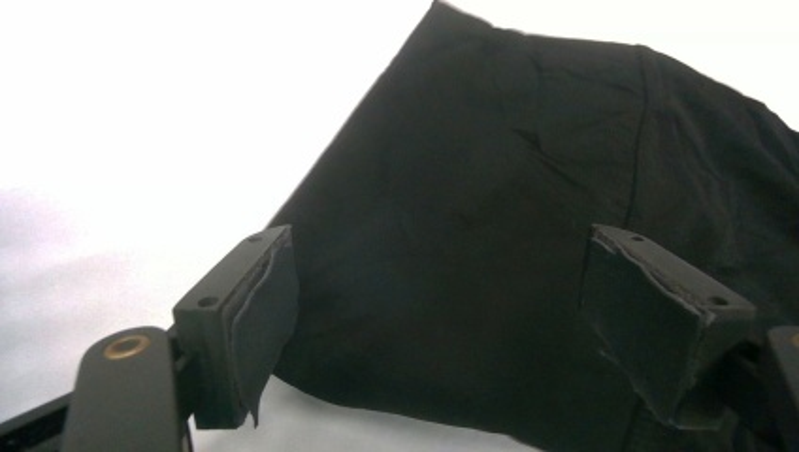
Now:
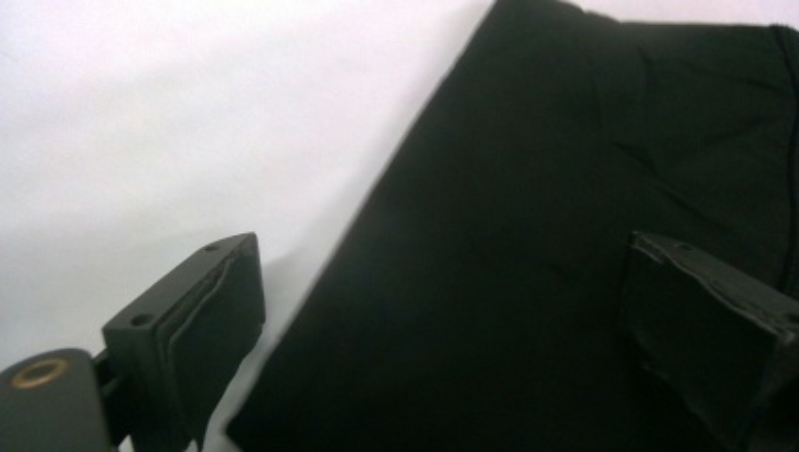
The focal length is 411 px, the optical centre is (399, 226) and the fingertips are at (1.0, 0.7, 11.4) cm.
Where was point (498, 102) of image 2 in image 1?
[424, 93]
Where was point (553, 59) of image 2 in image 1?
[469, 62]
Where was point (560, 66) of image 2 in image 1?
[475, 68]
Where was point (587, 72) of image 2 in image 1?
[493, 75]
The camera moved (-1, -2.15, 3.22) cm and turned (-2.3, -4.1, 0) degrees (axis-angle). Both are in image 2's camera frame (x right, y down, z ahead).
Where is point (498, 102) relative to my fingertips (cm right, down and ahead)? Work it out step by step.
Match in image 1: (424, 93)
Lens distortion: small
With the camera's turn undone = (424, 93) rotated by (2.3, 4.1, 0) degrees = (454, 74)
Disparity in x = 454 - 498 = -44 px
Pixels from centre = 454 - 399 = 55 px
Depth = (focal length · move right - pixels from centre · move ahead) / disparity = (411 · (-1) - 55 · 3.22) / (-44) = (-411 - 177.1) / (-44) = -588.1 / (-44) = 13.4 cm
Right of the camera = (x - centre x) · depth / focal length = (498 - 399) · 13.4 / 411 = 3.2 cm
Down from the camera = (y - centre y) · depth / focal length = (102 - 226) · 13.4 / 411 = -4.0 cm
Offset = (right, down, depth) - fingertips = (3.2, -4.0, 13.4) - (1.0, 0.7, 11.4) = (2.2, -4.7, 2.0) cm
Between the fingers? no
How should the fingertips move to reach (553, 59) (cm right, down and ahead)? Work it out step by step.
Match in image 1: (469, 62)
Lens distortion: small
With the camera's turn undone = (469, 62) rotated by (2.3, 4.1, 0) degrees = (501, 40)
Disparity in x = 501 - 553 = -52 px
Pixels from centre = 501 - 399 = 102 px
Depth = (focal length · move right - pixels from centre · move ahead) / disparity = (411 · (-1) - 102 · 3.22) / (-52) = (-411 - 328.44) / (-52) = -739.44 / (-52) = 14.2 cm
Right of the camera = (x - centre x) · depth / focal length = (553 - 399) · 14.2 / 411 = 5.3 cm
Down from the camera = (y - centre y) · depth / focal length = (59 - 226) · 14.2 / 411 = -5.8 cm
Offset = (right, down, depth) - fingertips = (5.3, -5.8, 14.2) - (1.0, 0.7, 11.4) = (4.3, -6.5, 2.8) cm
Between the fingers? no
